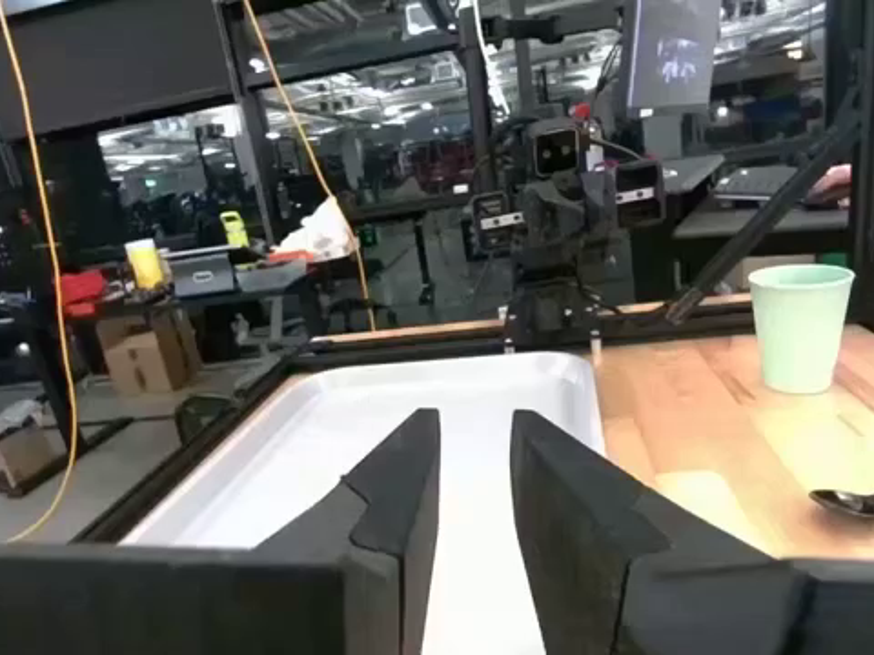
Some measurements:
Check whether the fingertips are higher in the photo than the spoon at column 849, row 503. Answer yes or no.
Yes
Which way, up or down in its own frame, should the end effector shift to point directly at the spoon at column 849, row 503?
Down
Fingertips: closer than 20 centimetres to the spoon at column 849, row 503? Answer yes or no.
No
